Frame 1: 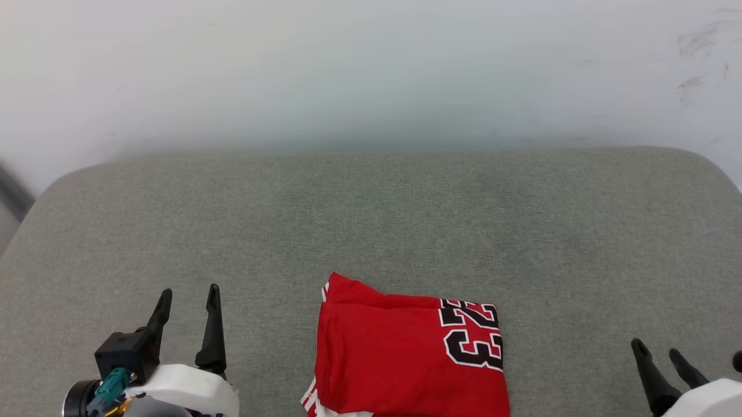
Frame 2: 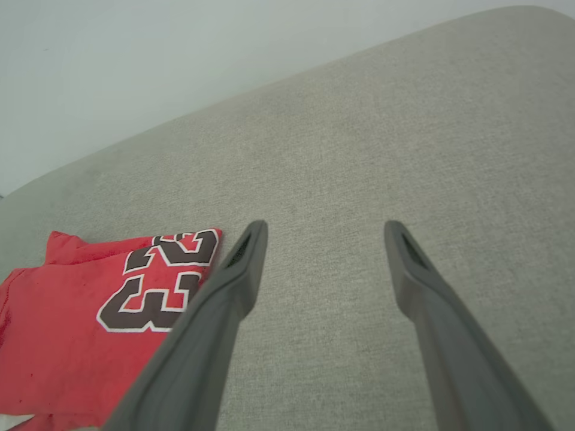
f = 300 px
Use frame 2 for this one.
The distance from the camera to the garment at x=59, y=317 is 25 cm.
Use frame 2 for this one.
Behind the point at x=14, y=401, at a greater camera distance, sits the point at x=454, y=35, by 12 cm.
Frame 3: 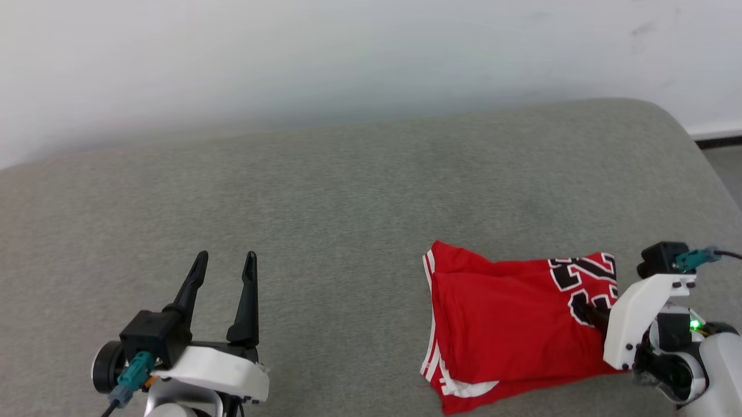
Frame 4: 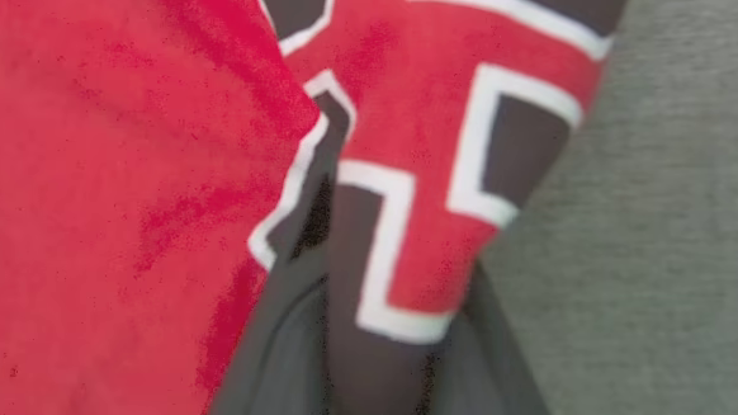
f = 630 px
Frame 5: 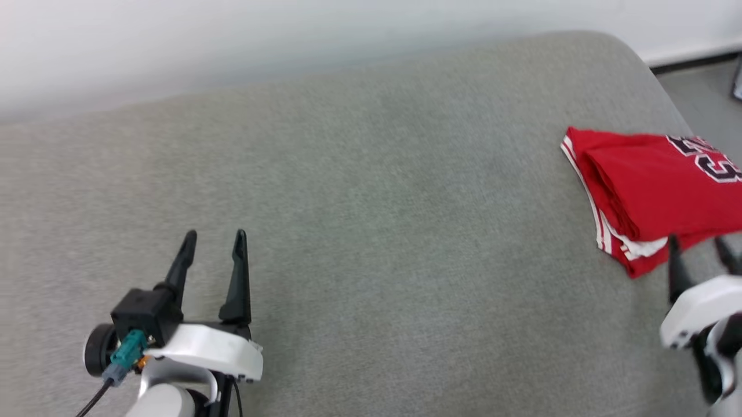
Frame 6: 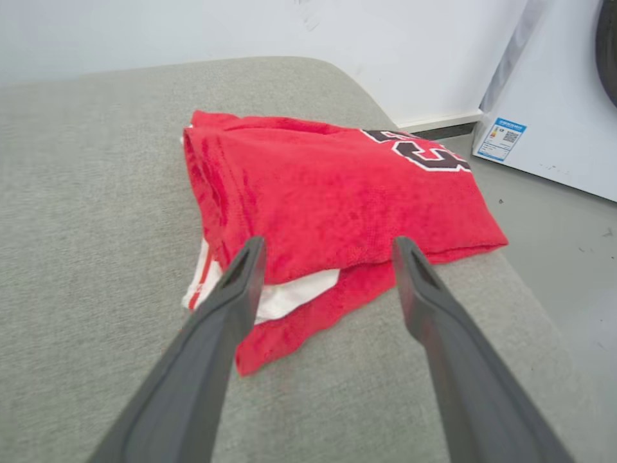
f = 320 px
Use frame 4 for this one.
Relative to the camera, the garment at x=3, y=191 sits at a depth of 15 cm.
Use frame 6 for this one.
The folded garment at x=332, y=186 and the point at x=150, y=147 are 16 cm apart.
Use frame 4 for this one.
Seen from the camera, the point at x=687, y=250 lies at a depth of 14 cm.
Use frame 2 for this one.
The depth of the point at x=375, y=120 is 29 cm.
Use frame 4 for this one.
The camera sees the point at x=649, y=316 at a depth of 14 cm.
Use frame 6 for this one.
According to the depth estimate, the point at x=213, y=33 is 53 cm from the camera.
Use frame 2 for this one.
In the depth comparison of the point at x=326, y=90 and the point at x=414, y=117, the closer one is the point at x=414, y=117.
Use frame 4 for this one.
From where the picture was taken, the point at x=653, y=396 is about 14 cm away.
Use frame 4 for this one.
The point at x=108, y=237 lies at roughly 14 cm from the camera.
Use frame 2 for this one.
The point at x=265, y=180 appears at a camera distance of 30 cm.
